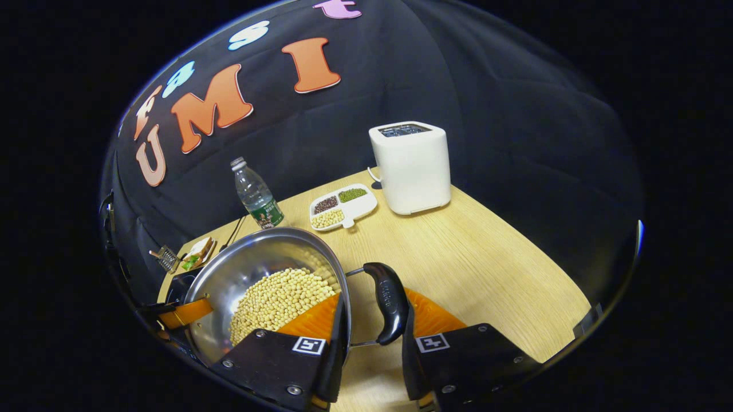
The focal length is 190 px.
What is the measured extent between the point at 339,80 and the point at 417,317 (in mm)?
755

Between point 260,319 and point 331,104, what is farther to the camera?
point 331,104

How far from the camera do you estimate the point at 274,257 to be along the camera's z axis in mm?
237

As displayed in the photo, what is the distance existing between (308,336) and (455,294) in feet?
0.61

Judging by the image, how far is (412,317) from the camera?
0.298 feet

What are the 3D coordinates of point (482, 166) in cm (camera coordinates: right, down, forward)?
(48.5, -21.0, 65.3)

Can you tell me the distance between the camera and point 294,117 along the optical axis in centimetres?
54.3

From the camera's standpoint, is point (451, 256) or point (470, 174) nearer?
point (451, 256)

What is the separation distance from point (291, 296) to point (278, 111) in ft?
2.14

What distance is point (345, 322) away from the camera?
0.10 m

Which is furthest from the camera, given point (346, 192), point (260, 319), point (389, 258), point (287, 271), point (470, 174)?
point (470, 174)

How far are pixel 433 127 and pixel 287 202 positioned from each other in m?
0.53

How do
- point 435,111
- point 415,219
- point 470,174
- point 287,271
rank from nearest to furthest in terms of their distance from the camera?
point 287,271 < point 415,219 < point 435,111 < point 470,174

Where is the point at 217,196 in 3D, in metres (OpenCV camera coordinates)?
(-0.629, -0.066, 0.580)

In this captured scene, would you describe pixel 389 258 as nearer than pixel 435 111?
Yes

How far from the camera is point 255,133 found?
0.52 m

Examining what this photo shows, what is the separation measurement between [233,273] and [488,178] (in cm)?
89.0

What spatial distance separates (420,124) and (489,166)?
18.34 inches

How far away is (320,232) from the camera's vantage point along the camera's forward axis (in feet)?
1.29

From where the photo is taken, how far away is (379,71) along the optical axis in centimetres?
51.1

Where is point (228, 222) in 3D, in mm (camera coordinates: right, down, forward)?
(-628, 63, 652)

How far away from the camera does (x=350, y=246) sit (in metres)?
0.33

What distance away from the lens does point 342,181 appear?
2.022ft
